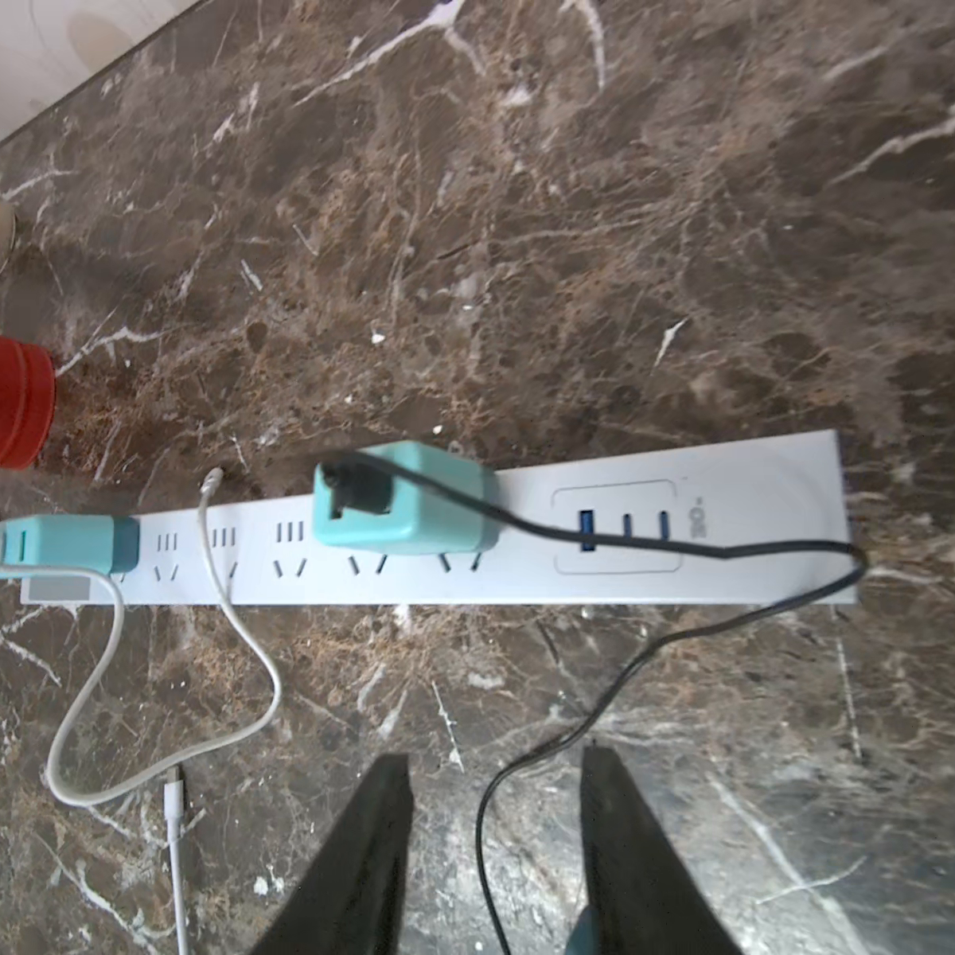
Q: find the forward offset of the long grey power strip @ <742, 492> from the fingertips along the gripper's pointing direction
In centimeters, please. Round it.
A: ~7 centimeters.
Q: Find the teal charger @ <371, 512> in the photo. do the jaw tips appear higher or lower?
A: Lower.
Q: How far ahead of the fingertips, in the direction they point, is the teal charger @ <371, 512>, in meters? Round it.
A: ~0.06 meters.
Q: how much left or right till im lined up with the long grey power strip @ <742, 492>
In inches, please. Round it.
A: Right 3 inches.
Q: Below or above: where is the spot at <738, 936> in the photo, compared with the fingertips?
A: Below.
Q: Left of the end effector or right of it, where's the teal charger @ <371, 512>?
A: Left.
